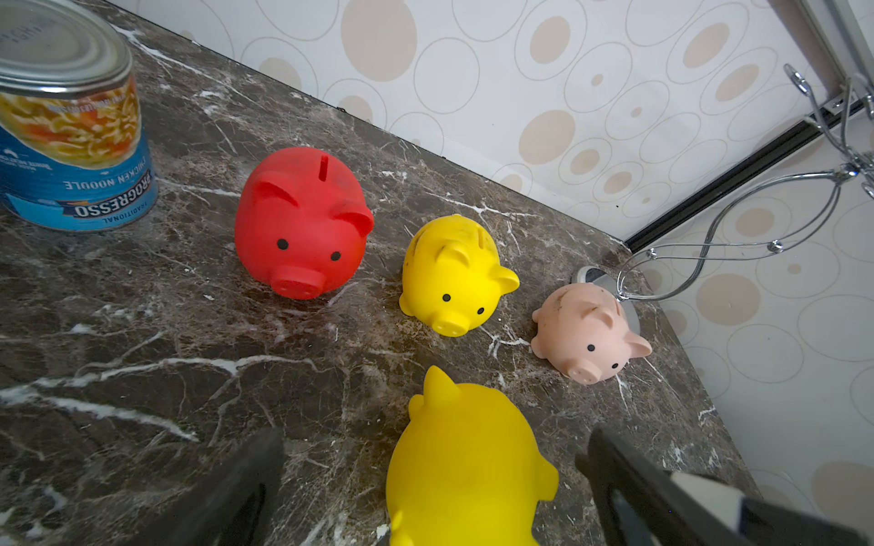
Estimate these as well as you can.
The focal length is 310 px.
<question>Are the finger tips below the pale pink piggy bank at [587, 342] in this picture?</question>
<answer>Yes.</answer>
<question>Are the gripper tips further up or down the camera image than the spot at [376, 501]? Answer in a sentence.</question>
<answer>The gripper tips are further up in the camera image.</answer>
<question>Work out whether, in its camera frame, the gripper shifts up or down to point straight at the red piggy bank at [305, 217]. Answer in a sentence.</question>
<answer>To aim directly at the red piggy bank at [305, 217], the end effector must shift, in its own camera frame, up.</answer>
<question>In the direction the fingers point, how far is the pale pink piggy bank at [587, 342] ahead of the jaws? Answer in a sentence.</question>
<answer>The remaining forward travel before the fingers are even with the pale pink piggy bank at [587, 342] is 20.8 cm.</answer>
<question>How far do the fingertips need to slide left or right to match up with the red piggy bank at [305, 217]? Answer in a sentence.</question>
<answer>The left/right gap between the gripper fingers and the red piggy bank at [305, 217] measures 8.9 cm to the left.</answer>
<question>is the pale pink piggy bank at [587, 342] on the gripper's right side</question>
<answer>Yes</answer>
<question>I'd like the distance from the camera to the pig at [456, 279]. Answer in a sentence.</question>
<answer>The camera's distance to the pig at [456, 279] comes out to 27.0 cm.</answer>
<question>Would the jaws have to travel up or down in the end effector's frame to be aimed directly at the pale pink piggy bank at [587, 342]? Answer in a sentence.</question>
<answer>For pointing at the pale pink piggy bank at [587, 342], the required vertical shift in gripper coordinates is down.</answer>
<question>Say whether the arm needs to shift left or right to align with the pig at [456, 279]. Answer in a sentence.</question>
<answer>Measured against the claw, the pig at [456, 279] lies right.</answer>
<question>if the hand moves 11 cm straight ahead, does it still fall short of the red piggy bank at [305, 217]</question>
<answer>Yes</answer>
